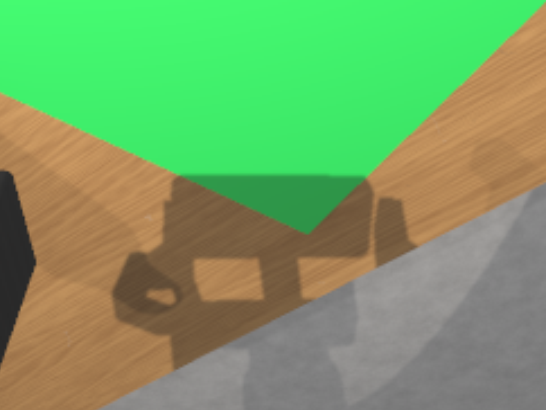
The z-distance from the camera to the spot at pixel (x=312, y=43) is 26.3 cm.
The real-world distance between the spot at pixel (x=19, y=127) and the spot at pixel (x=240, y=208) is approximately 12.0 cm.
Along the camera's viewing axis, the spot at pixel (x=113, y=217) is 32.8 cm out.
